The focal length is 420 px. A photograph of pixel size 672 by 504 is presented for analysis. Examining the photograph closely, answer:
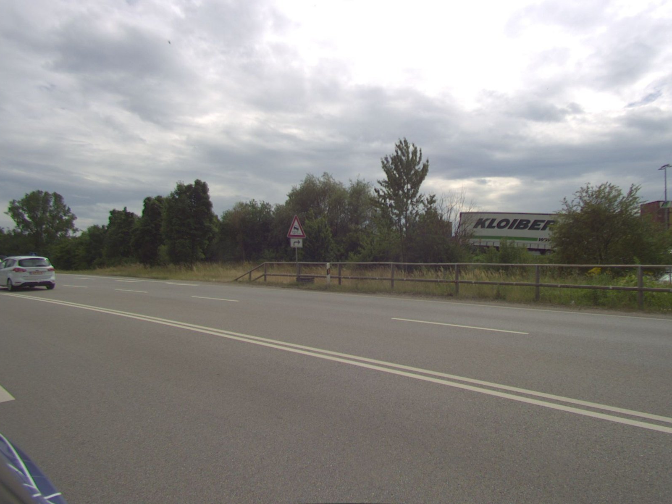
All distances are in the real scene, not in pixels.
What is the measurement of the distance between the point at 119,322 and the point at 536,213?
36573 mm

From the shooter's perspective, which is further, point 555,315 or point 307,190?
point 307,190

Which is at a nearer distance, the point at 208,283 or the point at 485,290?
the point at 485,290

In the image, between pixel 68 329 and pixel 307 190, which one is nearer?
pixel 68 329

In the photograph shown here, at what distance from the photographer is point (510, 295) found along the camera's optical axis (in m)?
13.2

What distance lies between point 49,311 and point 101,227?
5802cm

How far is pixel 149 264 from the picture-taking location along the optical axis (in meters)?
46.0

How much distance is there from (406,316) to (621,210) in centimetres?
1351

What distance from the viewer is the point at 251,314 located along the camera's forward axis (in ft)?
35.6

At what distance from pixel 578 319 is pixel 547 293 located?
3.35 meters

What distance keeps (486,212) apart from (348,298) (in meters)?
28.8

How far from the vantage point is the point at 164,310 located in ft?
39.3

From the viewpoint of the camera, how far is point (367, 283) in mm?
18422

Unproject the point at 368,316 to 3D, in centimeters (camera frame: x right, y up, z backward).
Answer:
(79, -153, -1017)

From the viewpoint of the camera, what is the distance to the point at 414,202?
2709 centimetres

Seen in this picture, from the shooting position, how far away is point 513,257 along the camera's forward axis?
2196 cm

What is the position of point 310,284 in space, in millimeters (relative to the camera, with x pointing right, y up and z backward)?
(-1108, -1393, -18499)

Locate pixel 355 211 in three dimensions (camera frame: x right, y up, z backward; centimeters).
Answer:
(203, 413, -4362)

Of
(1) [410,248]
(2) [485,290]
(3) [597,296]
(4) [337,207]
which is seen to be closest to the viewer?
(3) [597,296]

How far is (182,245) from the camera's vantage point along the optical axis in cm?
3762

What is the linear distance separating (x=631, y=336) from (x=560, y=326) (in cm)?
142

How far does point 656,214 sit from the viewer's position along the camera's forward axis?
17284 mm

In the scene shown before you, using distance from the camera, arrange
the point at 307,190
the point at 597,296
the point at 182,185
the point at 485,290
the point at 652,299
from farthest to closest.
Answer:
the point at 307,190 > the point at 182,185 > the point at 485,290 > the point at 597,296 > the point at 652,299
